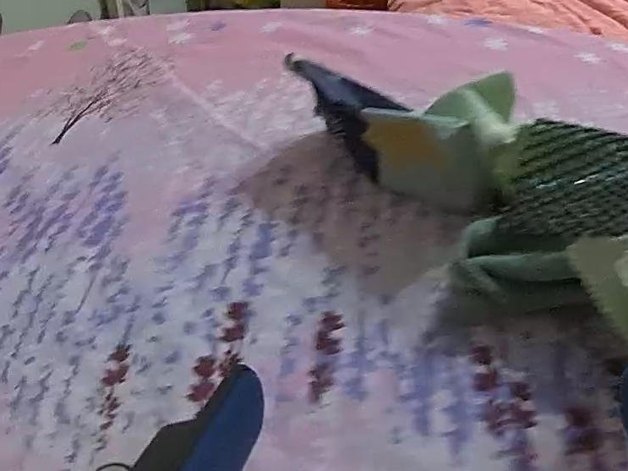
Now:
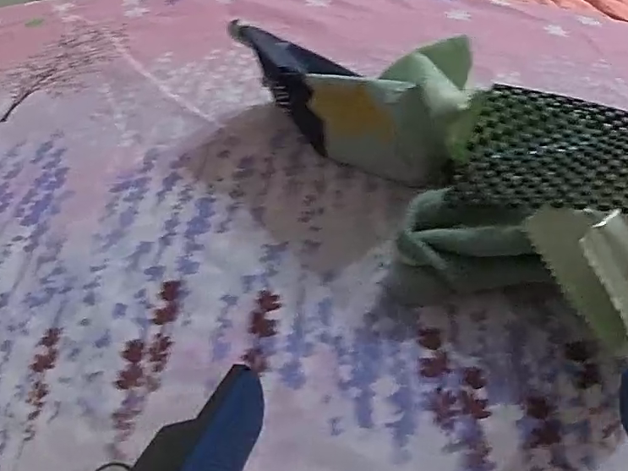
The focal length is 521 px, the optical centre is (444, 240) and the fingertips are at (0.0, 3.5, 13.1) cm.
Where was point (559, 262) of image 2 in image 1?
[598, 285]
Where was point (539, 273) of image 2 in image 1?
[580, 296]
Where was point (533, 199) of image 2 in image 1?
[575, 229]
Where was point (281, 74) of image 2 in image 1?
[336, 109]
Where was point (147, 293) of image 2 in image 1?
[215, 312]
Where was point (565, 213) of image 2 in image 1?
[604, 240]
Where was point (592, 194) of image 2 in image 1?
[627, 223]
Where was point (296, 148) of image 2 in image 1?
[350, 177]
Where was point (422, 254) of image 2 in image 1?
[475, 278]
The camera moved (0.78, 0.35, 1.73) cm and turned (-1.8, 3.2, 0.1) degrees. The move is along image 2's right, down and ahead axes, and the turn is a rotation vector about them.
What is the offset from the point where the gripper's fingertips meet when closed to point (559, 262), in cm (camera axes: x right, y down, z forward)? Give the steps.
Same point in image 1: (598, 285)
Lens distortion: small
With the camera's turn undone = (598, 285) rotated by (1.8, -3.2, -0.1) degrees = (567, 268)
Disparity in x = 567 - 559 = 8 px, too small to triangulate
Depth ≈ 16.2 cm
Right of the camera = (x - centre x) · depth / focal length = (559 - 444) · 16.2 / 521 = 3.6 cm
Down from the camera = (y - centre y) · depth / focal length = (262 - 240) · 16.2 / 521 = 0.7 cm
Offset = (right, down, depth) - fingertips = (3.6, 0.7, 16.2) - (0.0, 3.5, 13.1) = (3.6, -2.8, 3.1) cm
Would closing now pinch that exact spot? no
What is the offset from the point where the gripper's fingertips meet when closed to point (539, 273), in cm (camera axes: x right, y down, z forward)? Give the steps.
Same point in image 1: (580, 296)
Lens distortion: too large to triangulate
Depth ≈ 18.4 cm
Right of the camera = (x - centre x) · depth / focal length = (539 - 444) · 18.4 / 521 = 3.4 cm
Down from the camera = (y - centre y) · depth / focal length = (273 - 240) · 18.4 / 521 = 1.2 cm
Offset = (right, down, depth) - fingertips = (3.4, 1.2, 18.4) - (0.0, 3.5, 13.1) = (3.4, -2.3, 5.3) cm
Would closing now pinch that exact spot? no
